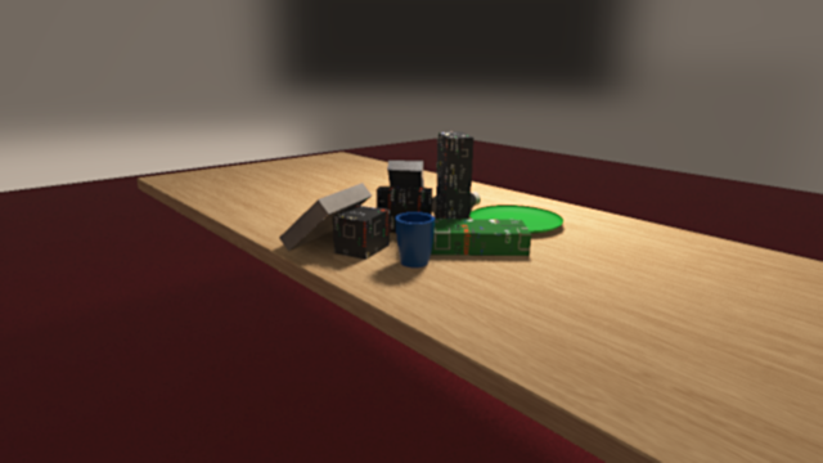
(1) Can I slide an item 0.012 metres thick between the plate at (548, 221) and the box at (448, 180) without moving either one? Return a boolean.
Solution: true
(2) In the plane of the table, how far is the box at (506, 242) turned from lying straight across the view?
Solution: about 0 deg
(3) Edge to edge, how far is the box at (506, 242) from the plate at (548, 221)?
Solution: about 0.011 metres
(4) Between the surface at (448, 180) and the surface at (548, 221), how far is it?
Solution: about 0.247 metres
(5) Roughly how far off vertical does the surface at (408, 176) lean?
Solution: about 33 deg
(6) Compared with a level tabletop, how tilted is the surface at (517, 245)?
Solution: about 90 deg
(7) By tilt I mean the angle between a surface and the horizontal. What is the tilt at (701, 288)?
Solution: about 0 deg
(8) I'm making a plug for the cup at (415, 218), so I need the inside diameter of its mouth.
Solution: about 0.051 metres
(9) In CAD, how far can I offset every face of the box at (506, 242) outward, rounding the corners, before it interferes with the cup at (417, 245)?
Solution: about 0.007 metres
